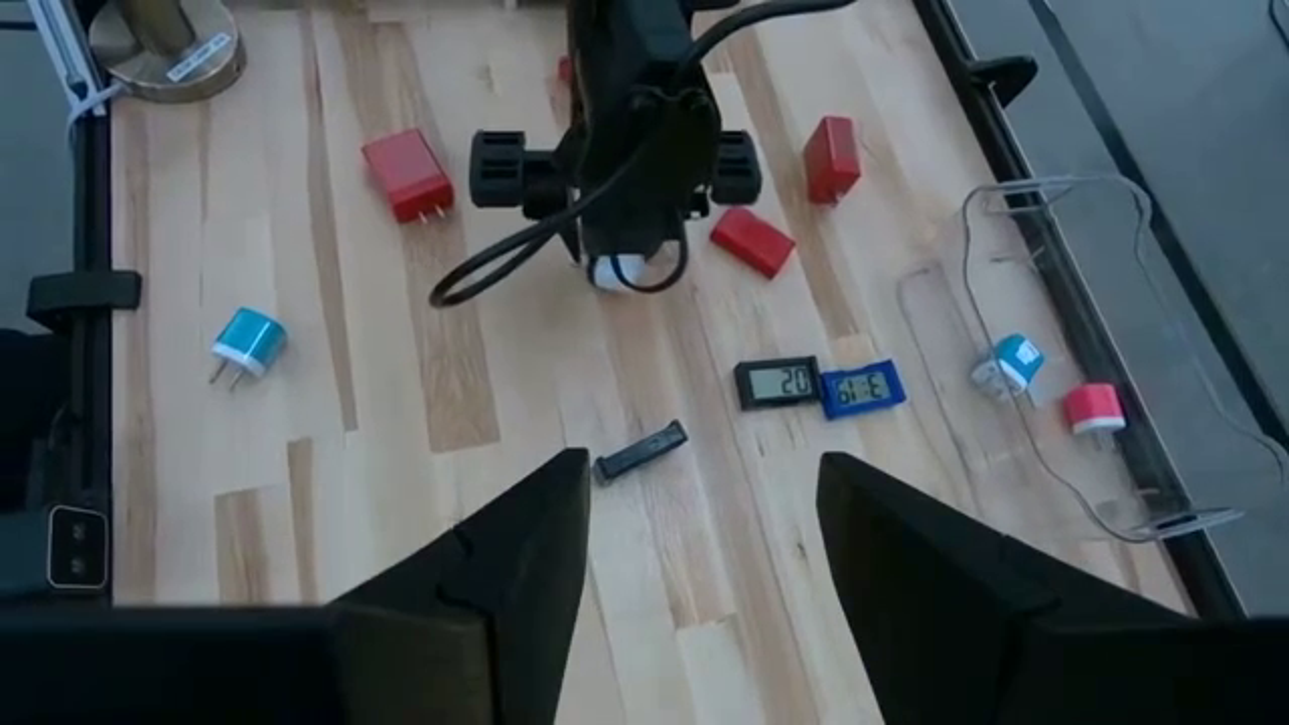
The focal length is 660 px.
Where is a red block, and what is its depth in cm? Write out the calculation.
Location: (413, 180)
Edge pixels: (391, 135), (429, 212)
Apparent size = sqrt((429 - 391)^2 + (212 - 135)^2) = 86 px
Physical size ≈ 6.3 cm
Depth = focal length * physical size / apparent size = 660 * 6.3 / 86 = 48.3 cm
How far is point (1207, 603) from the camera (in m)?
0.498
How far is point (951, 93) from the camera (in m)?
0.646
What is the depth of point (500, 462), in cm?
44.4
